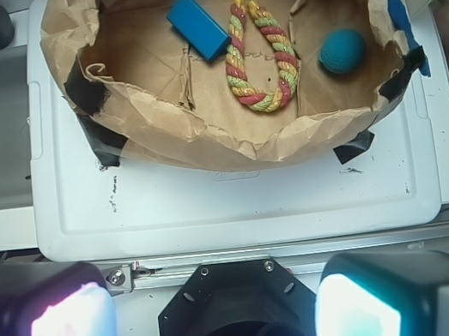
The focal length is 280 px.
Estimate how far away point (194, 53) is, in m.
0.278
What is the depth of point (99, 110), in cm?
17.1
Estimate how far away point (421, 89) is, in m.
0.270
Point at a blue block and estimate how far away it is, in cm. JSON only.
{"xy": [197, 26], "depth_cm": 26.0}
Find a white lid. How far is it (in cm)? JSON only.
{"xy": [227, 202], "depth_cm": 27.1}
